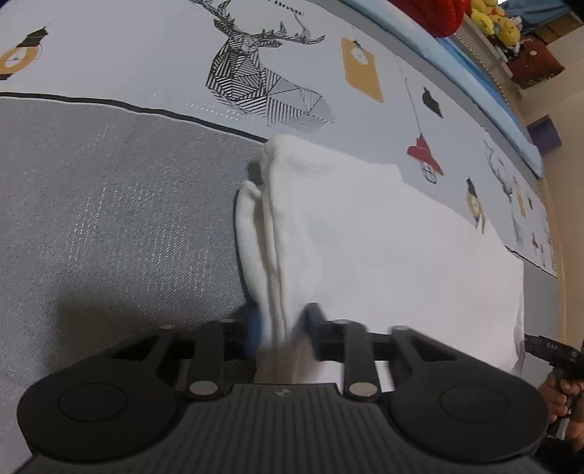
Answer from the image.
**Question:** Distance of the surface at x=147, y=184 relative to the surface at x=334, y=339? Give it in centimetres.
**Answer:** Approx. 13.8 centimetres

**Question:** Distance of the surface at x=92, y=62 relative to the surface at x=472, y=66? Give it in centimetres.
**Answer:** Approx. 118.6 centimetres

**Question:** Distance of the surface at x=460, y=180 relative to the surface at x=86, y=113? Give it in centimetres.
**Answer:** Approx. 45.5 centimetres

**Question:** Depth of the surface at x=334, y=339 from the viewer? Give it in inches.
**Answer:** Approx. 4.0 inches

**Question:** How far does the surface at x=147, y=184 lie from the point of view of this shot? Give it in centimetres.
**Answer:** Approx. 15.1 centimetres

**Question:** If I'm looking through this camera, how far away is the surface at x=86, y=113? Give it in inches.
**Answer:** Approx. 5.4 inches

